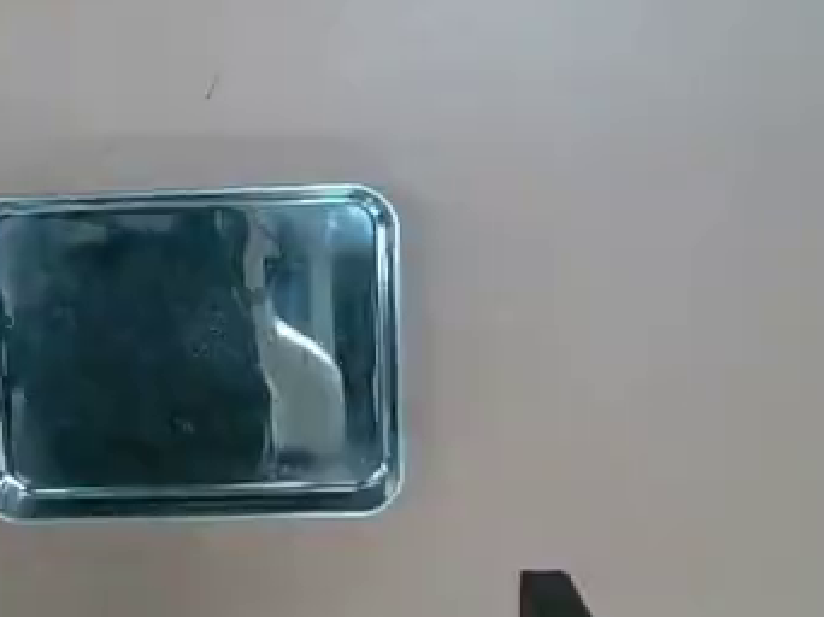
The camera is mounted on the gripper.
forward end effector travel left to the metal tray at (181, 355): 416 millimetres.
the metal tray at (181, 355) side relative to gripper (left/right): Left.
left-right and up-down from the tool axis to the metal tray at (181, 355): Left by 68 millimetres, down by 57 millimetres.
